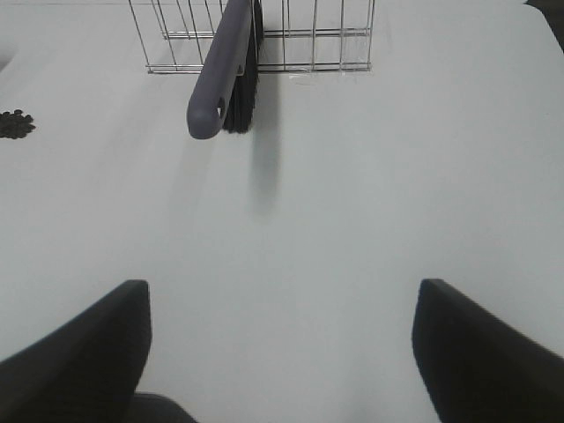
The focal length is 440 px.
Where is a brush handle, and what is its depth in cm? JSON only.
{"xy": [208, 105], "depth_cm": 35.5}
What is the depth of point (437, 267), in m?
0.407
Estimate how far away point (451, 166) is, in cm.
47.7
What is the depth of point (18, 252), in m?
0.444
